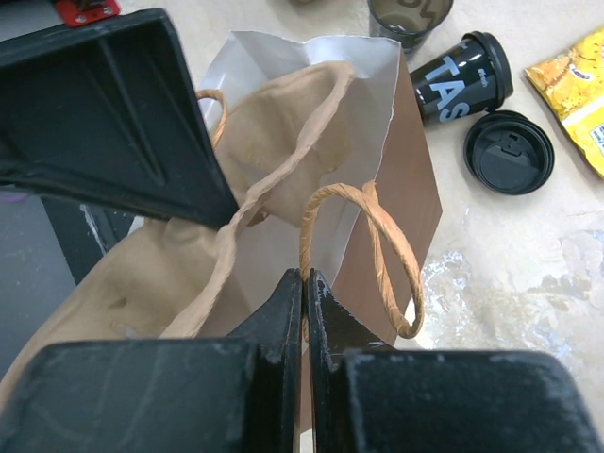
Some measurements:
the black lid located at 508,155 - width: 10.2 centimetres
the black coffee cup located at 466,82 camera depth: 38.8 centimetres
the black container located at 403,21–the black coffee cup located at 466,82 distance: 13.6 centimetres
